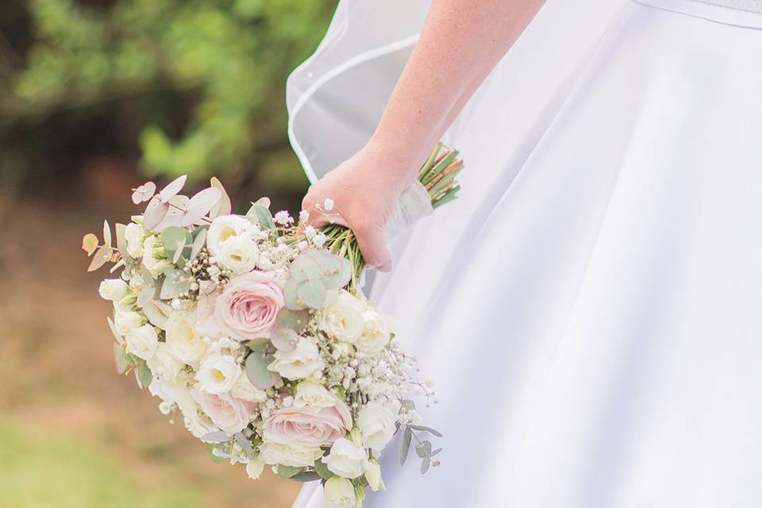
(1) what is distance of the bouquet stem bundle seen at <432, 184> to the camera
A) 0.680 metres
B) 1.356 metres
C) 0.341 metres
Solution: B) 1.356 metres
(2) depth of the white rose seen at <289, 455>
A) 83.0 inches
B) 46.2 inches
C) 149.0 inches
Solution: B) 46.2 inches
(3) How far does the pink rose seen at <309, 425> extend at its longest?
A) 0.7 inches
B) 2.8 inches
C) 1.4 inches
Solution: B) 2.8 inches
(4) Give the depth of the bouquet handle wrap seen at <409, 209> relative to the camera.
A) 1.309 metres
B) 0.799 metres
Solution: A) 1.309 metres
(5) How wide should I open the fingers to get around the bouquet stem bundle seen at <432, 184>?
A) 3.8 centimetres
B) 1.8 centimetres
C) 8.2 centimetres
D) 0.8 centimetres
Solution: A) 3.8 centimetres
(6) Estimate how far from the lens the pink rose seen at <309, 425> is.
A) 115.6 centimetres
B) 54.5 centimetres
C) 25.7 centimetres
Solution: A) 115.6 centimetres
